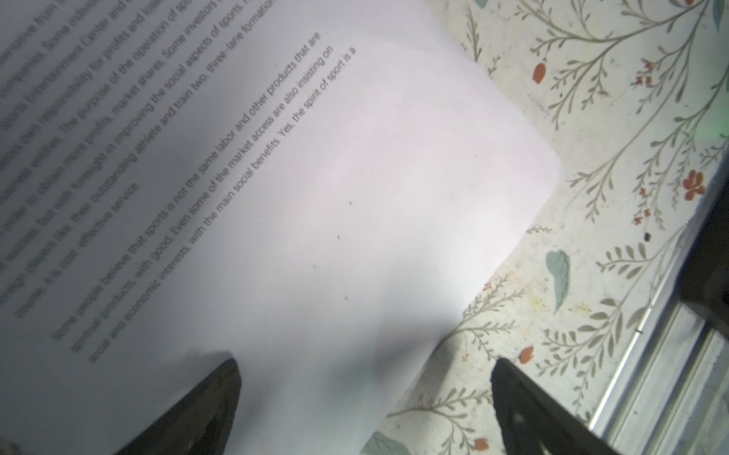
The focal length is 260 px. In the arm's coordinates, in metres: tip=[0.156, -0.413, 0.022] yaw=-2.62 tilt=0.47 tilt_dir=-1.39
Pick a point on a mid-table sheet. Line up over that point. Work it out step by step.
Mid-table sheet: pixel (315, 197)
Going straight down, the gripper lands at: (357, 357)
Offset right in the picture ~ -0.016 m
Offset up in the picture ~ 0.062 m
Picture right, in the arm's axes = (cos(yaw), sin(yaw)) = (cos(-2.62), sin(-2.62)) = (-0.867, -0.498)
Picture up, in the arm's axes = (-sin(yaw), cos(yaw)) = (0.498, -0.867)
Move = offset right * picture right + offset up * picture up = -0.016 * (-0.867, -0.498) + 0.062 * (0.498, -0.867) = (0.045, -0.046) m
Goal = tip + move = (0.156, -0.413) + (0.045, -0.046) = (0.201, -0.459) m
Length of the move = sqrt(0.045**2 + (-0.046)**2) = 0.064 m
Lined up before the move (within 0.02 m)? 0.064 >= 0.02, so no
